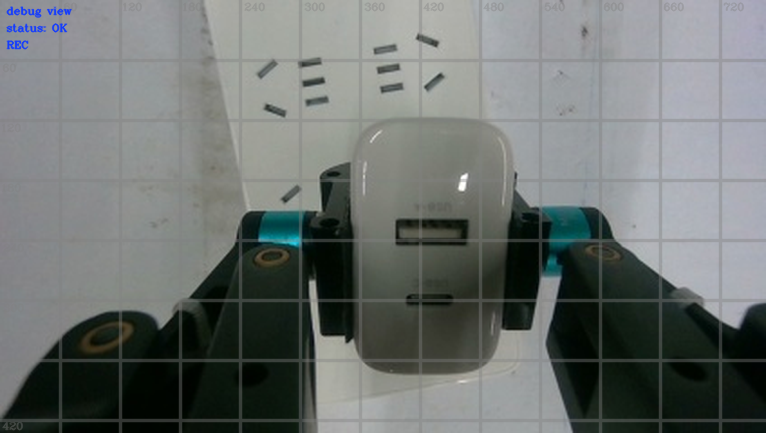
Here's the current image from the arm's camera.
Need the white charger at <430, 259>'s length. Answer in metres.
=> 0.060 m.
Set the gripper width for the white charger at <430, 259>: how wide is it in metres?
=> 0.035 m.
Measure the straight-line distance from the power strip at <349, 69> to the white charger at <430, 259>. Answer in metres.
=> 0.074 m.
